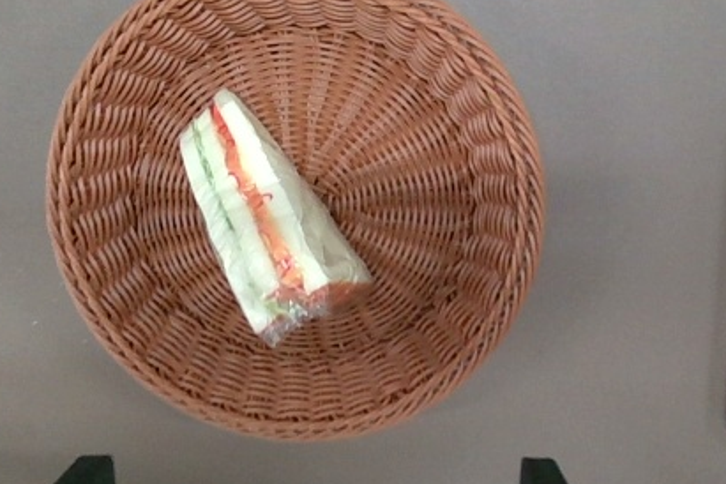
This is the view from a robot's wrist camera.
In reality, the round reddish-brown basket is 11.3 inches wide.
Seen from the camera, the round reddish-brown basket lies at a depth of 16.6 inches.
